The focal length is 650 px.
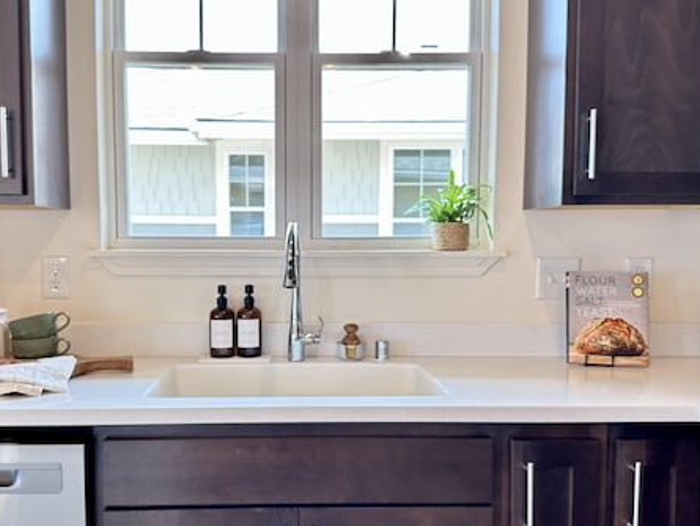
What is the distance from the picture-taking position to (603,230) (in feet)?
6.58

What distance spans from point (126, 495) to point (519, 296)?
49.4 inches

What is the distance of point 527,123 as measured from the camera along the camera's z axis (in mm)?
1955

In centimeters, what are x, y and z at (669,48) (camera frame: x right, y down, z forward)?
(80, -54, 171)

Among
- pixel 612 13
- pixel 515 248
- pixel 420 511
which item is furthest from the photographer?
pixel 515 248

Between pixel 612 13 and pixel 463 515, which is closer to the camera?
pixel 463 515

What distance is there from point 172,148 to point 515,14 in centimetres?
110

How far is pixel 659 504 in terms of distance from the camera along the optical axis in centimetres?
139

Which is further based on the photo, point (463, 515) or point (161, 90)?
point (161, 90)

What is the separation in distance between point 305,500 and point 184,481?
26 centimetres

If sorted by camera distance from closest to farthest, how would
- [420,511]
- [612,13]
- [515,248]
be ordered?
1. [420,511]
2. [612,13]
3. [515,248]

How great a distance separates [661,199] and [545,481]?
31.7 inches

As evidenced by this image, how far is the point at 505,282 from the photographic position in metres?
1.99

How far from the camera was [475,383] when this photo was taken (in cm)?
159

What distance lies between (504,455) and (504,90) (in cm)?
111

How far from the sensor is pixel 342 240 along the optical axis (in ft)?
6.69

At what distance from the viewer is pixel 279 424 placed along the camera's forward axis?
1.33 meters

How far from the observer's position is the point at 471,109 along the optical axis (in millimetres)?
2073

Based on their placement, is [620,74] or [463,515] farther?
[620,74]

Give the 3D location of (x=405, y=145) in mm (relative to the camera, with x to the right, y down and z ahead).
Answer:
(169, -364, 2061)

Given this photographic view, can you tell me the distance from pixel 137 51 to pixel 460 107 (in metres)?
1.01

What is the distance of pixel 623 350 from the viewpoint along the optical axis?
1.82m

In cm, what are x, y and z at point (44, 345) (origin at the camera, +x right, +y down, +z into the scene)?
(-82, 22, 168)
